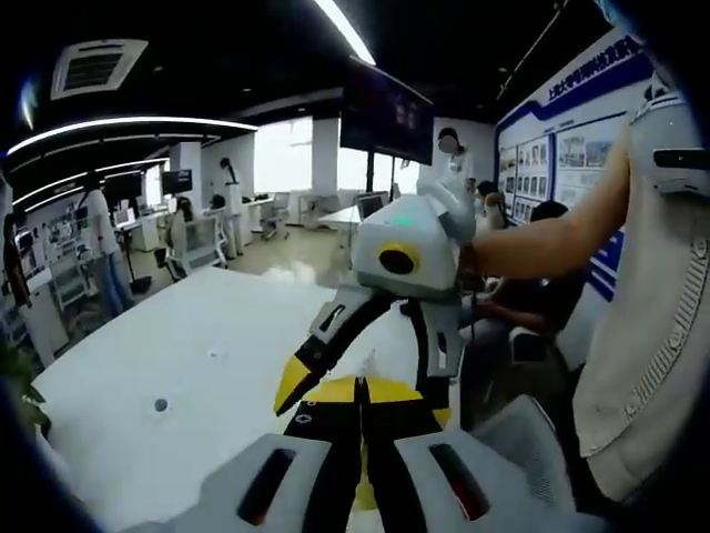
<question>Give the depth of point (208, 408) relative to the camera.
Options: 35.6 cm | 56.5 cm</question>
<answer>35.6 cm</answer>
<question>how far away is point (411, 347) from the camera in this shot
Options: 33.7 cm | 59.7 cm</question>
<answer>59.7 cm</answer>
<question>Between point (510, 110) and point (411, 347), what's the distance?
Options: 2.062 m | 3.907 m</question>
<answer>3.907 m</answer>
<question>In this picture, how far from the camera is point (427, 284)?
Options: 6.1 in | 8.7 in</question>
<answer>6.1 in</answer>
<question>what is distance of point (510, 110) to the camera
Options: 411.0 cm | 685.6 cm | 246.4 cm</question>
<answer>246.4 cm</answer>
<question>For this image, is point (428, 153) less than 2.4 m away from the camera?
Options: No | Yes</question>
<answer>Yes</answer>
